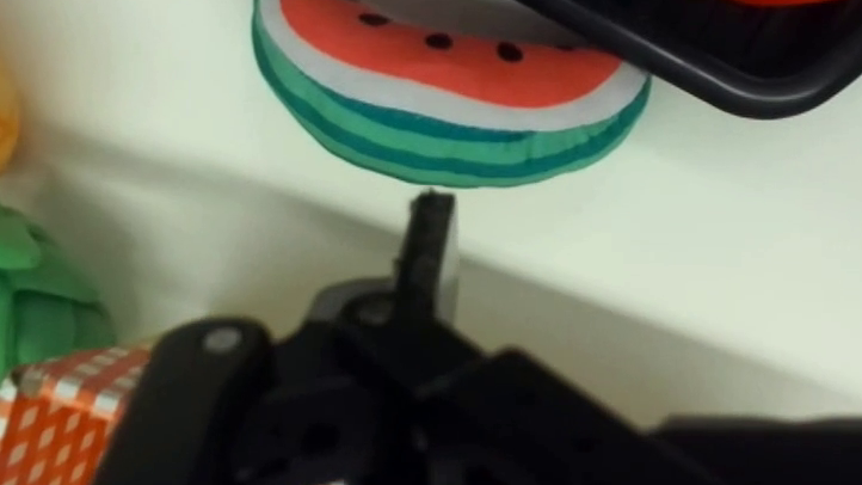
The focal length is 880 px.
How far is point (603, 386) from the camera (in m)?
0.33
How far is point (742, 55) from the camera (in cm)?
30.7
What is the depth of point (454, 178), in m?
0.27
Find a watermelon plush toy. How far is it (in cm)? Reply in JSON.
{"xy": [449, 110], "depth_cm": 26.0}
